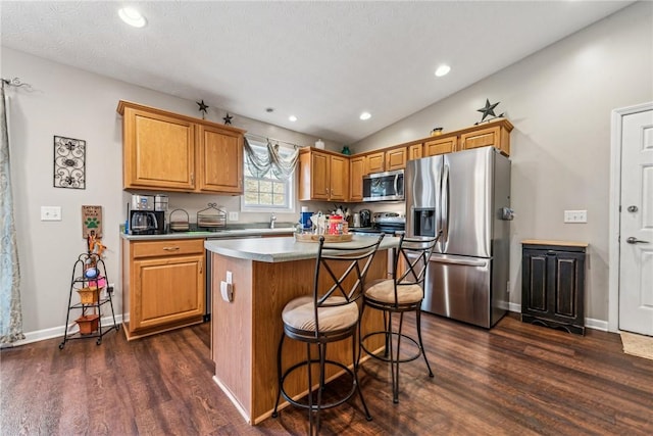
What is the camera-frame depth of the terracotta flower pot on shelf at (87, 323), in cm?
249.0
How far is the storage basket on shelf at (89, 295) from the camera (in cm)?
249.0
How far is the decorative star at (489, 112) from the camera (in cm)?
327.1
